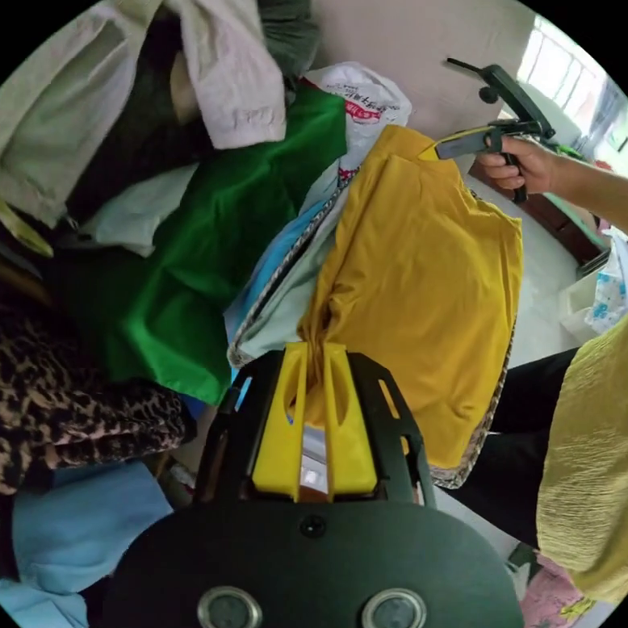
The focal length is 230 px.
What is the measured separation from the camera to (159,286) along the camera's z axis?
0.308 metres

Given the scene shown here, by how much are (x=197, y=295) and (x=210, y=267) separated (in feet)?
0.183

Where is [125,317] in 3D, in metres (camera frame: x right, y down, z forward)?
(-0.287, -0.006, 0.279)

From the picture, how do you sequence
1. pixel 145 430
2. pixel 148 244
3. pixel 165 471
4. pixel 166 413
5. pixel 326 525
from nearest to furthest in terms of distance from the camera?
pixel 326 525, pixel 148 244, pixel 145 430, pixel 166 413, pixel 165 471

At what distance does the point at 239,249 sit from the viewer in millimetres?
427

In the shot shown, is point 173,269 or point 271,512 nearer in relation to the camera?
point 271,512

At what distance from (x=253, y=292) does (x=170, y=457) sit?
1107mm

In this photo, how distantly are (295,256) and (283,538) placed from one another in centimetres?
35.8

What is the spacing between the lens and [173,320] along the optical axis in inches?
13.26

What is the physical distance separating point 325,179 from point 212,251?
45.8cm

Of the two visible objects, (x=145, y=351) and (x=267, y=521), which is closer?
(x=267, y=521)

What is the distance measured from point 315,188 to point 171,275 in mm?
460

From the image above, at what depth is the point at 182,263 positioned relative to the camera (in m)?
0.331

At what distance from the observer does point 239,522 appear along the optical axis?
3.8 centimetres

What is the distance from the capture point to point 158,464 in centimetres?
85.6

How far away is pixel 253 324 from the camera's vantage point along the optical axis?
31.9 cm

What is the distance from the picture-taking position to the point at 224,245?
39.0 cm

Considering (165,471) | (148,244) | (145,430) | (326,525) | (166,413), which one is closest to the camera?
(326,525)

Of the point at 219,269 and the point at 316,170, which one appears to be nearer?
the point at 219,269

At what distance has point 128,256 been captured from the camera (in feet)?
0.953

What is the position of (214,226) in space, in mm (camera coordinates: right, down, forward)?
(-166, -152, 355)

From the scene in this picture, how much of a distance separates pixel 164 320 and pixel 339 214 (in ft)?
1.086

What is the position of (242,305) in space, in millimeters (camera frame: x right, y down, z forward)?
(-158, -22, 494)
